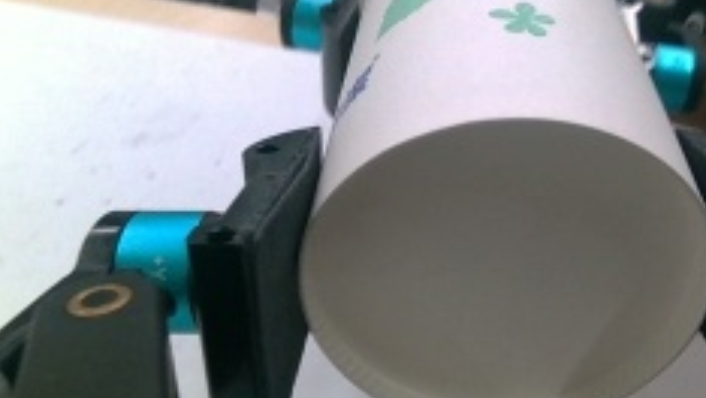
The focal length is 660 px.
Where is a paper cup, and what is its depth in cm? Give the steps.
Location: (511, 254)
Endpoints: (308, 228), (653, 92)
Size in pixels = sqrt((653 - 308)^2 + (228 - 92)^2) = 371 px
Real size: about 5.0 cm
Depth = focal length * real size / size in pixels = 660 * 5.0 / 371 = 8.9 cm
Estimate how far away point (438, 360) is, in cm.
8.8
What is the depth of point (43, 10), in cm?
47.2
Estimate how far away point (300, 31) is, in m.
0.16
